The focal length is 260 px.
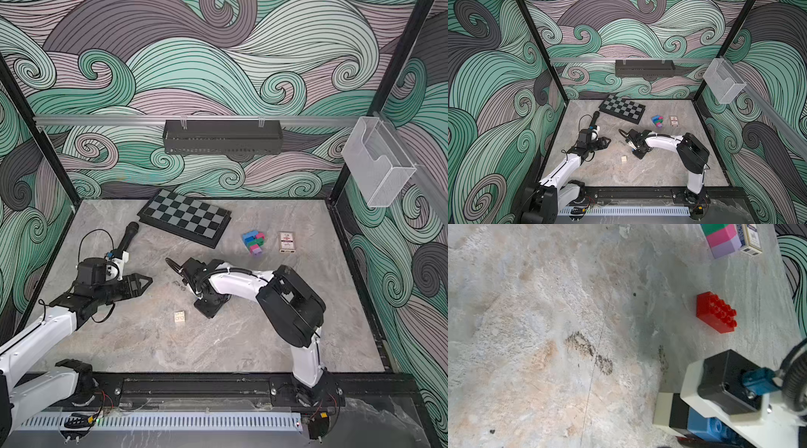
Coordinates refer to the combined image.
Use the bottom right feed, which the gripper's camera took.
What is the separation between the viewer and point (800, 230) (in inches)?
28.74

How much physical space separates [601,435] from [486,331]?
126 millimetres

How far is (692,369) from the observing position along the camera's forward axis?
24.3 cm

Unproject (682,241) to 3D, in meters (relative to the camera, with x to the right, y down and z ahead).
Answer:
(0.075, -0.126, 0.380)

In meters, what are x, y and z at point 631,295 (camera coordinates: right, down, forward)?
(0.002, -0.041, 0.285)

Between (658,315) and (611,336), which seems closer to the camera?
(611,336)

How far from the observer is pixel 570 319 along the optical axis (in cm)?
22.4

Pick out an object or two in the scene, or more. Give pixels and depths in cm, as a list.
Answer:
- red brick (716, 312): 37.1 cm

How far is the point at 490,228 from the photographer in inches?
7.07

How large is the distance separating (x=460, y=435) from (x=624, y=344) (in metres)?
0.16

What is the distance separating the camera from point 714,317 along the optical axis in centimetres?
37.4

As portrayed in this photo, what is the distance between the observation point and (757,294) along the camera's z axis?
0.54m

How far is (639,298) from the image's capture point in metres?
0.29

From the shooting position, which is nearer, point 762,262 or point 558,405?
point 558,405

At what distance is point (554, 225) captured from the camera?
0.22m

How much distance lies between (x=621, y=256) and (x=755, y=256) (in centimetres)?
39.6

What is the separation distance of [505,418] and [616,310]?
14.0cm

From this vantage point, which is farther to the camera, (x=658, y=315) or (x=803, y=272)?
(x=803, y=272)
